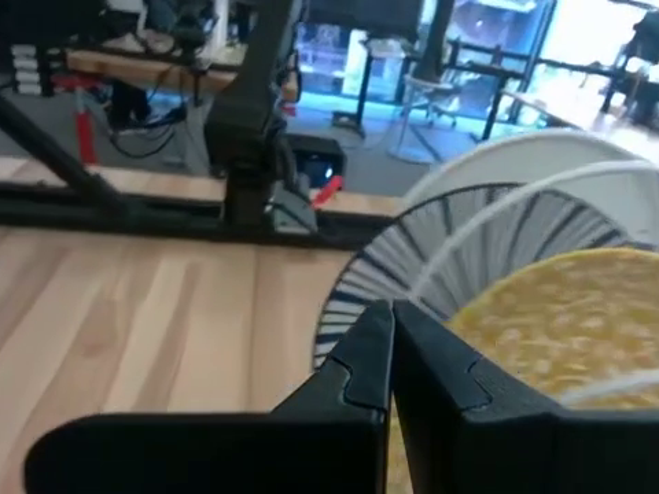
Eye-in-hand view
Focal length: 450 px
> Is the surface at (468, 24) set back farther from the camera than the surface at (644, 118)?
Yes
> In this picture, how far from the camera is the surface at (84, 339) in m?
Close to 0.38 m.
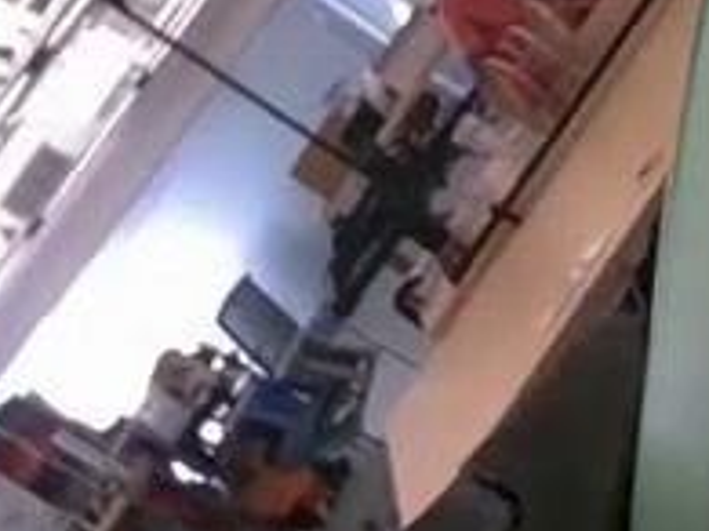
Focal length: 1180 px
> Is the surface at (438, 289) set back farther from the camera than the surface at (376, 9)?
No
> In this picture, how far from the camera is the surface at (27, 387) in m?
Close to 4.60 m.
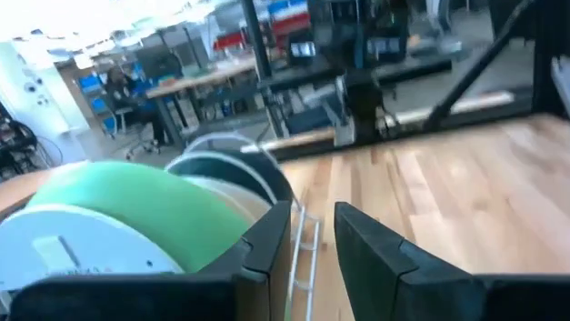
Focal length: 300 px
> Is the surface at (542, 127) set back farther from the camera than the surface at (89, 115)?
No
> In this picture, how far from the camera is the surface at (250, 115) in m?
Close to 3.41 m.
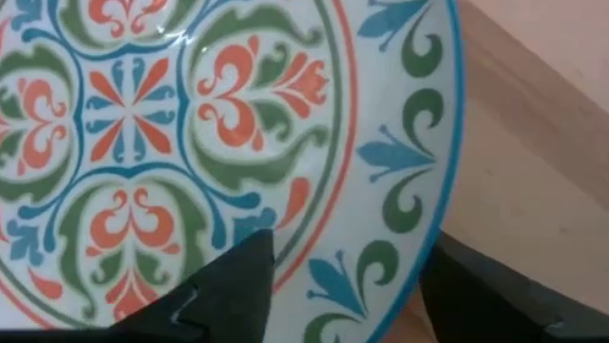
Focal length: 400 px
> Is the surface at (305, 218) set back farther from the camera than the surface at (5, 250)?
No
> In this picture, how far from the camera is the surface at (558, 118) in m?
Close to 0.10 m.
